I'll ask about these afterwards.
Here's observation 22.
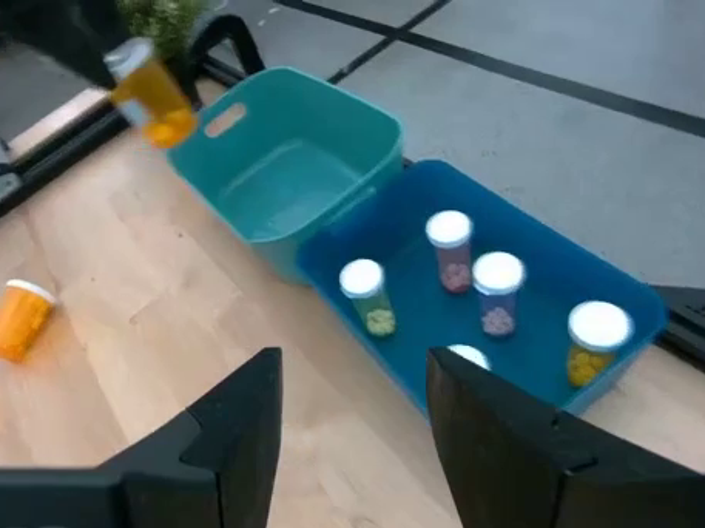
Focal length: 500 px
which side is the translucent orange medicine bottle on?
left
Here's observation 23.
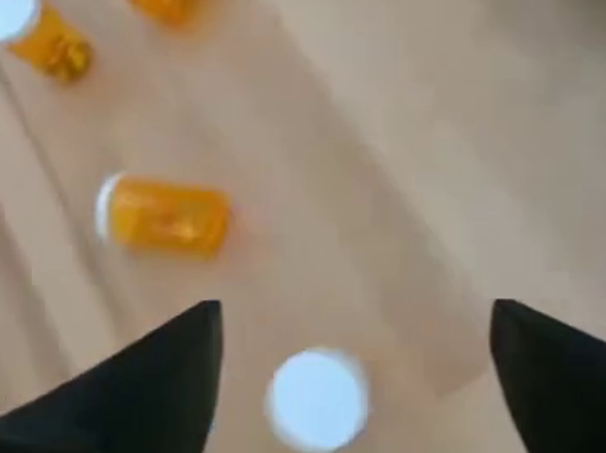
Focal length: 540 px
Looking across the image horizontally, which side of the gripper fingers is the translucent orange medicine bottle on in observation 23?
left
